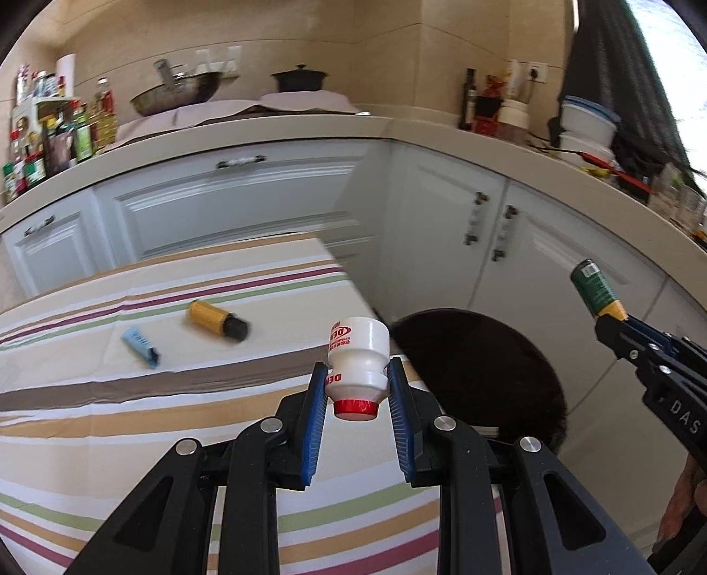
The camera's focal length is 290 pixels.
<question>how far away is the red cap located at <356, 410> from the camera in this shot
Measure in centimetres. Tell me briefly.</question>
<answer>Maybe 9.7 centimetres.</answer>
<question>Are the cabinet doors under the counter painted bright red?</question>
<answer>No, the cabinet doors are white.</answer>
<question>Let me know the depth of the black cap located at <235, 328>. Measure in centimetres. Answer in a sentence.</question>
<answer>It's roughly 24.6 centimetres from the lens.</answer>
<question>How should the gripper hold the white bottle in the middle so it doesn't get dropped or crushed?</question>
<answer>Keep a firm but gentle, even grip on both sides of the bottle and move it slowly.</answer>
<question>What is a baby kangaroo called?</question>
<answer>A joey</answer>
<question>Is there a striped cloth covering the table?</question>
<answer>Yes, there is.</answer>
